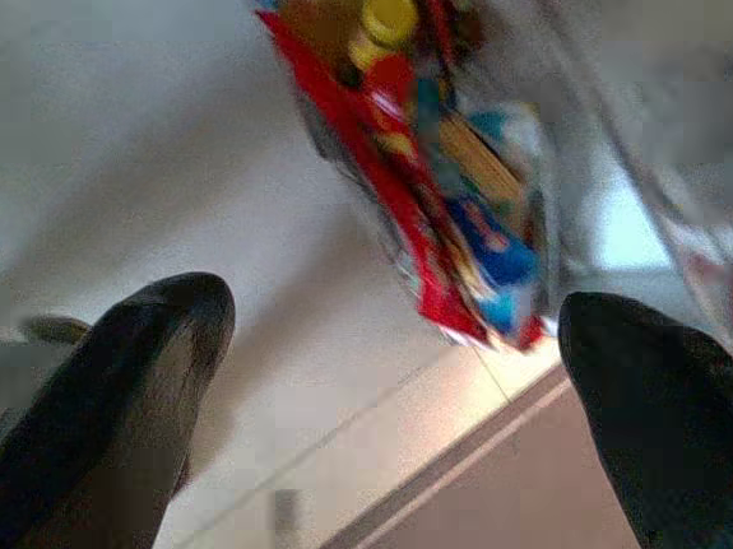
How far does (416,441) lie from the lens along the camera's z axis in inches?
27.24

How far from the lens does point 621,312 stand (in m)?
0.087

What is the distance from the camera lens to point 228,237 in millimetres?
621

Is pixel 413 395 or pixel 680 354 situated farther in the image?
pixel 413 395

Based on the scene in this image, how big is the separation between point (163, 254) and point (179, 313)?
1.891ft

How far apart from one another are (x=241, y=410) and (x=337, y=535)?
0.211 metres

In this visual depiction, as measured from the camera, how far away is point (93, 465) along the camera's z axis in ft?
0.185

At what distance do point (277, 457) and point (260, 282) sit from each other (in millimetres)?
223

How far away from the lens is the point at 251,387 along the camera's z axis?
641mm

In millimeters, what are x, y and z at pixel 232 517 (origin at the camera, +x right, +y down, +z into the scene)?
(-168, 305, 653)

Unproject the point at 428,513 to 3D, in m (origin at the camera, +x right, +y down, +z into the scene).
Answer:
(0.084, 0.323, 0.707)

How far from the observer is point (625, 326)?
8.3cm

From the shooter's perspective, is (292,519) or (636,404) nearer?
(636,404)

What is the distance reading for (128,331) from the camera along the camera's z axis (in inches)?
2.72

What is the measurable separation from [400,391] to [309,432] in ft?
0.421

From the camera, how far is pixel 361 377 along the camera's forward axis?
0.665 m

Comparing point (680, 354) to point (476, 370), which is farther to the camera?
point (476, 370)

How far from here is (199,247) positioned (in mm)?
616

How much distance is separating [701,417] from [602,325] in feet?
0.085

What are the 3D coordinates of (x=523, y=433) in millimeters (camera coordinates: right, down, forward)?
(214, 217, 714)
